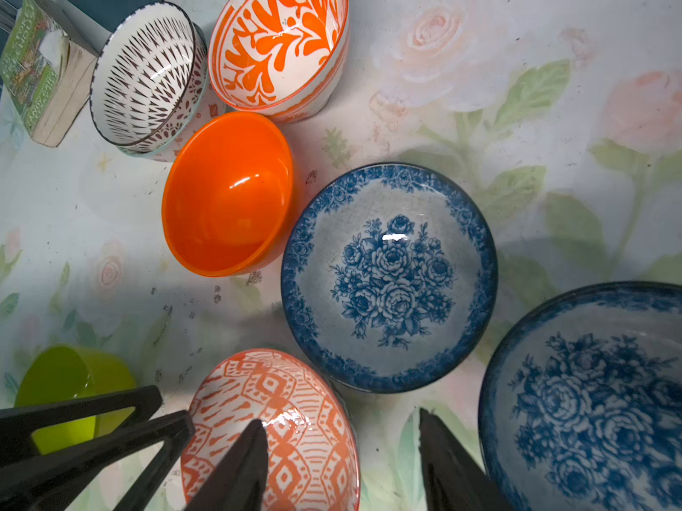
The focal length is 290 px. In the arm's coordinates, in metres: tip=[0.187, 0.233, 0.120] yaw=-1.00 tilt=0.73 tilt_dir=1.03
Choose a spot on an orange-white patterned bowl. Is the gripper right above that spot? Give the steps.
Orange-white patterned bowl: at (279, 43)
Spot straight below the gripper: (380, 390)
Offset right in the picture ~ -0.088 m
Offset up in the picture ~ 0.251 m
Picture right, in the arm's axes = (cos(yaw), sin(yaw)) = (cos(-1.00), sin(-1.00)) = (0.540, -0.841)
Picture up, in the arm's axes = (-sin(yaw), cos(yaw)) = (0.841, 0.540)
Move = offset right * picture right + offset up * picture up = -0.088 * (0.540, -0.841) + 0.251 * (0.841, 0.540) = (0.164, 0.210) m
New position = tip + move = (0.187, 0.233) + (0.164, 0.210) = (0.351, 0.443) m
Length of the move = sqrt(0.164**2 + 0.210**2) = 0.266 m
Lined up (within 0.02 m)? 0.266 >= 0.02, so no
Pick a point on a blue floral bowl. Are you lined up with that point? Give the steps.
Blue floral bowl: at (390, 263)
Spot straight below the gripper: (380, 390)
Offset right in the picture ~ -0.001 m
Offset up in the picture ~ 0.069 m
Picture right, in the arm's axes = (cos(yaw), sin(yaw)) = (cos(-1.00), sin(-1.00)) = (0.540, -0.841)
Picture up, in the arm's axes = (-sin(yaw), cos(yaw)) = (0.841, 0.540)
Move = offset right * picture right + offset up * picture up = -0.001 * (0.540, -0.841) + 0.069 * (0.841, 0.540) = (0.057, 0.038) m
New position = tip + move = (0.187, 0.233) + (0.057, 0.038) = (0.244, 0.271) m
Length of the move = sqrt(0.057**2 + 0.038**2) = 0.069 m
Lined up (within 0.02 m)? 0.069 >= 0.02, so no
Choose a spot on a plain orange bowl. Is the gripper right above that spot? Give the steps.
Plain orange bowl: at (228, 201)
Spot straight below the gripper: (380, 390)
Offset right in the picture ~ -0.131 m
Offset up in the picture ~ 0.125 m
Picture right, in the arm's axes = (cos(yaw), sin(yaw)) = (cos(-1.00), sin(-1.00)) = (0.540, -0.841)
Picture up, in the arm's axes = (-sin(yaw), cos(yaw)) = (0.841, 0.540)
Move = offset right * picture right + offset up * picture up = -0.131 * (0.540, -0.841) + 0.125 * (0.841, 0.540) = (0.034, 0.178) m
New position = tip + move = (0.187, 0.233) + (0.034, 0.178) = (0.221, 0.411) m
Length of the move = sqrt(0.034**2 + 0.178**2) = 0.181 m
Lined up (within 0.02 m)? 0.181 >= 0.02, so no
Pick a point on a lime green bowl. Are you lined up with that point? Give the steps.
Lime green bowl: at (72, 371)
Spot straight below the gripper: (380, 390)
Offset right in the picture ~ -0.294 m
Offset up in the picture ~ -0.011 m, after correcting for the viewing angle (in raw pixels, the point is above the landing spot)
Picture right, in the arm's axes = (cos(yaw), sin(yaw)) = (cos(-1.00), sin(-1.00)) = (0.540, -0.841)
Picture up, in the arm's axes = (-sin(yaw), cos(yaw)) = (0.841, 0.540)
Move = offset right * picture right + offset up * picture up = -0.294 * (0.540, -0.841) + (-0.011) * (0.841, 0.540) = (-0.168, 0.241) m
New position = tip + move = (0.187, 0.233) + (-0.168, 0.241) = (0.019, 0.474) m
Length of the move = sqrt((-0.168)**2 + 0.241**2) = 0.294 m
Lined up (within 0.02 m)? 0.294 >= 0.02, so no
